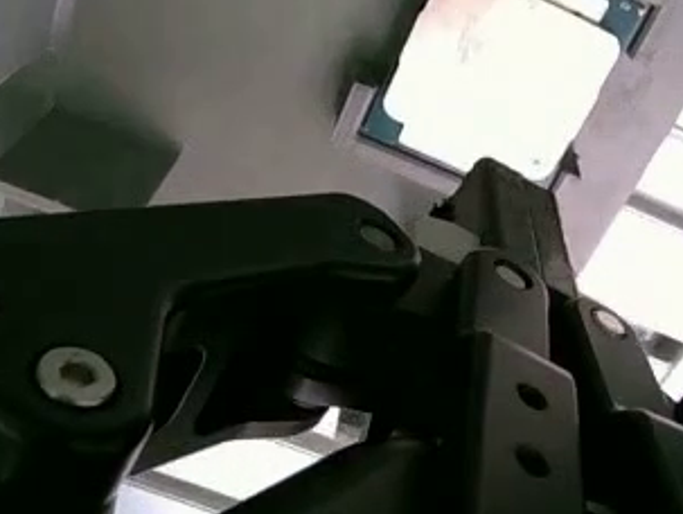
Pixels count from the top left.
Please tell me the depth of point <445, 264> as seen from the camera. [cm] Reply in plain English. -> 12.9 centimetres from the camera.
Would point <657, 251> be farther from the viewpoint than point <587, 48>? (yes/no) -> yes
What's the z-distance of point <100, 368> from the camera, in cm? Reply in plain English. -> 8.0 centimetres or so.
